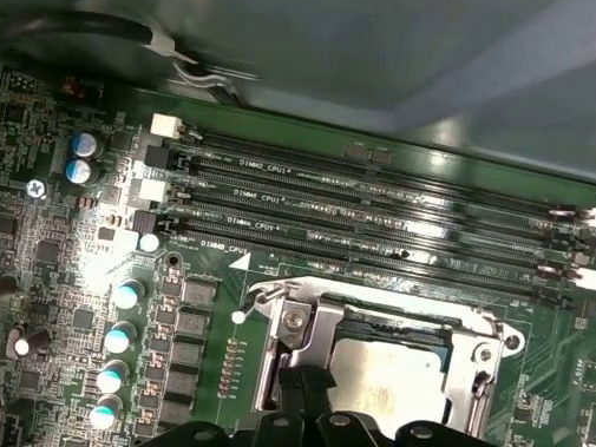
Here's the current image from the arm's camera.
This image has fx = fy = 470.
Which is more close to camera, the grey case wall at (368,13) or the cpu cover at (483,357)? The grey case wall is nearer the lens.
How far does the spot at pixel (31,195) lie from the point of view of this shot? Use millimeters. 152 millimeters, roughly.
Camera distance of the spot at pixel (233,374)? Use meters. The depth is 0.166 meters.
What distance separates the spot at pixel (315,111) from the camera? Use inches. Estimated at 6.3 inches.
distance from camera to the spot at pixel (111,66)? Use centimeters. It's roughly 13.9 centimeters from the lens.
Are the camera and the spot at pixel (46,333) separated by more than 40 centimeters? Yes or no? No.
